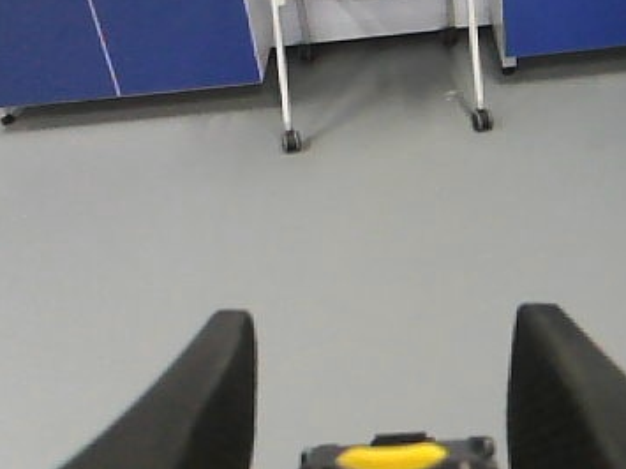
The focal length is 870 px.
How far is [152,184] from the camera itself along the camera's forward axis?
2226mm

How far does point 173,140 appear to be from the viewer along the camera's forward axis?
2.41 m

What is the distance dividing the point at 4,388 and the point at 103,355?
175 millimetres

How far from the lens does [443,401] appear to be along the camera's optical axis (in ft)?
4.75

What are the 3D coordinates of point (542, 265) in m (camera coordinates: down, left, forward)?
(0.062, -0.449, 1.694)

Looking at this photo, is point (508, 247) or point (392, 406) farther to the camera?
point (508, 247)

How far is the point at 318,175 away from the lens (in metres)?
2.14

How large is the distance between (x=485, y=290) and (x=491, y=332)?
0.12 meters

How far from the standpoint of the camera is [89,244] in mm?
1992

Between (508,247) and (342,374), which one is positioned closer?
(342,374)

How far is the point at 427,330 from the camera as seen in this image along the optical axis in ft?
5.24

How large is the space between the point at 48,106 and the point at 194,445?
2.64m

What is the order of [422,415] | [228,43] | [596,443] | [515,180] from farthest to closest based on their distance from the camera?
[228,43]
[515,180]
[422,415]
[596,443]

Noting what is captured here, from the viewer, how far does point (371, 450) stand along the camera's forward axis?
114 mm

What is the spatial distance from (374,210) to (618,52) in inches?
36.03

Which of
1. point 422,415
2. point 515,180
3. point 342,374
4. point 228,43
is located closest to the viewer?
point 422,415

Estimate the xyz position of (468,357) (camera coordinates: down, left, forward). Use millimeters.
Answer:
(213, -270, 1526)

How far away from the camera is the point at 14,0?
7.398 ft

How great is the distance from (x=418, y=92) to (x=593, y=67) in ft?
1.59

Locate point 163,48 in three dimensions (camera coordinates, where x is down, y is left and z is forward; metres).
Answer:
(-0.518, 0.416, 2.430)

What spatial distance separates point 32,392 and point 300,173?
0.81m

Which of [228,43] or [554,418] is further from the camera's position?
[228,43]

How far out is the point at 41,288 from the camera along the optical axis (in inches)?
74.56
